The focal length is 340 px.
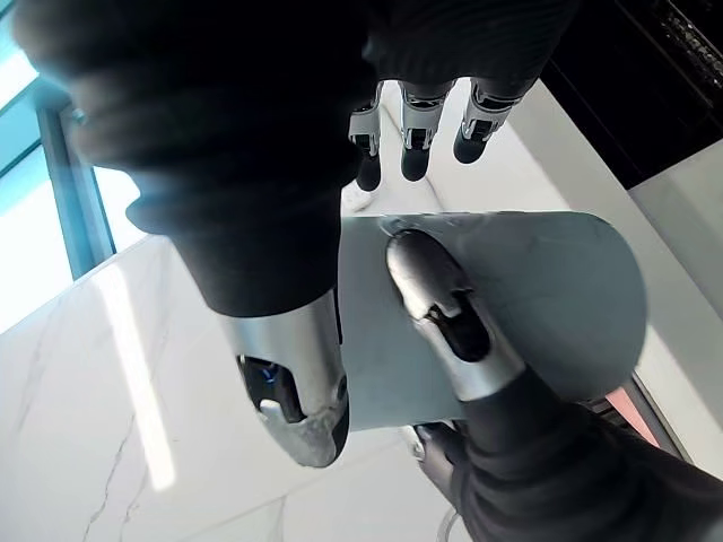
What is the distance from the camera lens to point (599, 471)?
0.09 metres

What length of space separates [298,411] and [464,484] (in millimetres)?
75

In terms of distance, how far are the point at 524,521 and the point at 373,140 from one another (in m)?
0.12

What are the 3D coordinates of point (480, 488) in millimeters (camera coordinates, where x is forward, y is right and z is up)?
(97, 36, -58)

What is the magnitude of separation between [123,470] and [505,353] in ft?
2.93

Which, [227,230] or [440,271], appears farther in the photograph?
[440,271]

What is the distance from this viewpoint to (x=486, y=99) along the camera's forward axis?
13.1 cm

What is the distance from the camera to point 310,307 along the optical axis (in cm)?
5.5

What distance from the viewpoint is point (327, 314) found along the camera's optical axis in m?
0.06

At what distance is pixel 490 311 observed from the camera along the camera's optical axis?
9.6cm

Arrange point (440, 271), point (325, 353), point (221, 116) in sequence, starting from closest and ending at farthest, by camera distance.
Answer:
point (221, 116) → point (325, 353) → point (440, 271)

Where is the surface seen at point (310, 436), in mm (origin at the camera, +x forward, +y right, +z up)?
(65, -8, -29)

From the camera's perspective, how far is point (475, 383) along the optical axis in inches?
3.50

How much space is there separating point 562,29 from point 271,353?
92 millimetres

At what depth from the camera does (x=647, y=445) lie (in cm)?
10.1

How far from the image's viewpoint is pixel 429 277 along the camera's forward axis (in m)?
0.09

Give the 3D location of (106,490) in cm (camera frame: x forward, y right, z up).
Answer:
(71.8, -52.3, -43.8)

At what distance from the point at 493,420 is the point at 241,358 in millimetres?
68

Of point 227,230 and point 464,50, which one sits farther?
point 464,50

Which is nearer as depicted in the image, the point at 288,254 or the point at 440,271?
the point at 288,254

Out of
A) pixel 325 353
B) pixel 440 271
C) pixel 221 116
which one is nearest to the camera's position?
pixel 221 116

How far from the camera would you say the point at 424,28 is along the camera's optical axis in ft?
0.23
